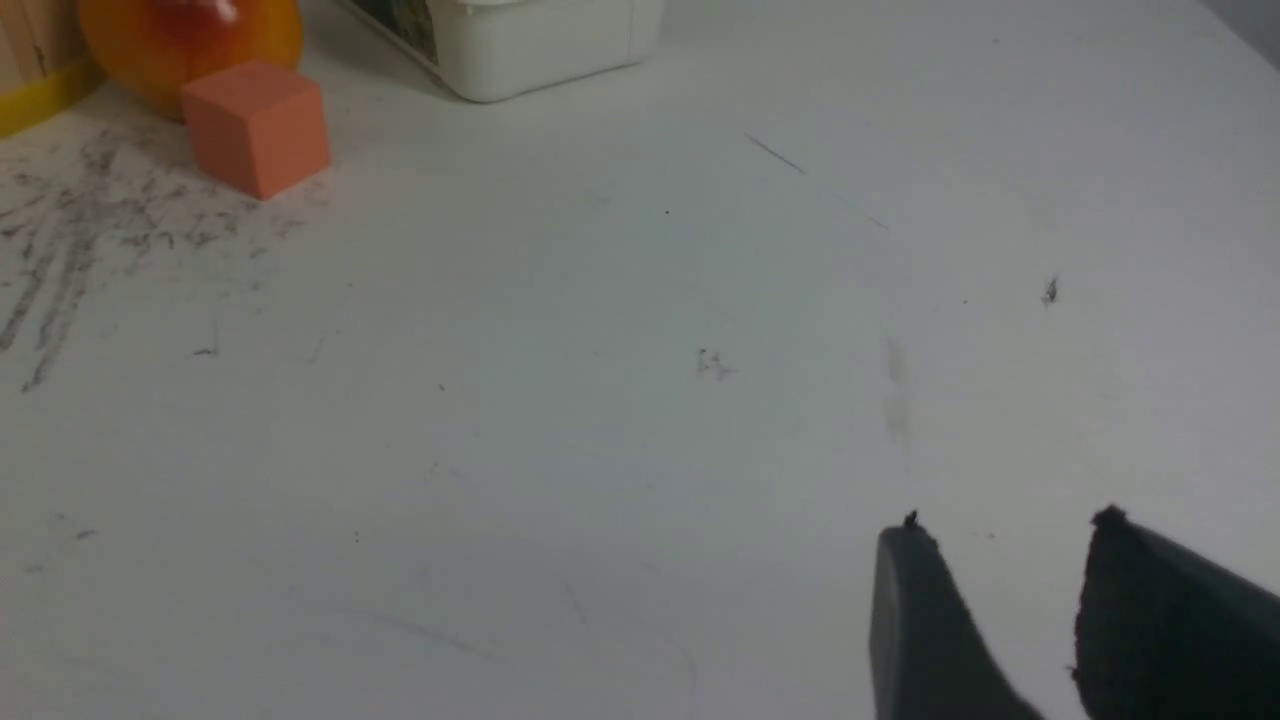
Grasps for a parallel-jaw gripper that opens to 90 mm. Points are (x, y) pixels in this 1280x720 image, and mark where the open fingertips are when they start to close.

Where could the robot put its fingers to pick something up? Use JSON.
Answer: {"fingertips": [[169, 169], [351, 129]]}

